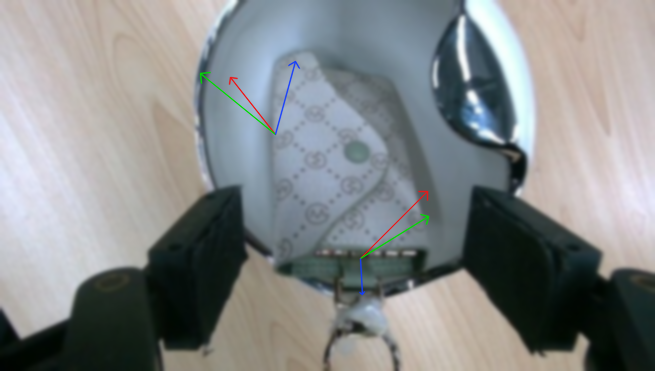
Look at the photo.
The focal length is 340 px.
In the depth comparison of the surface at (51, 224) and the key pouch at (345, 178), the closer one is the key pouch at (345, 178).
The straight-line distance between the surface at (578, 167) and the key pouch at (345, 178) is 21.3 cm.
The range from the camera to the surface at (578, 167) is 24.7 cm.
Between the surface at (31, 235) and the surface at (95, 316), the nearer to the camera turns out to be the surface at (95, 316).
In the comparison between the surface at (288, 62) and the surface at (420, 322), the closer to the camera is the surface at (288, 62).
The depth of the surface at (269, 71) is 16.3 cm.
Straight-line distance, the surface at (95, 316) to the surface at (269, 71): 13.3 cm.
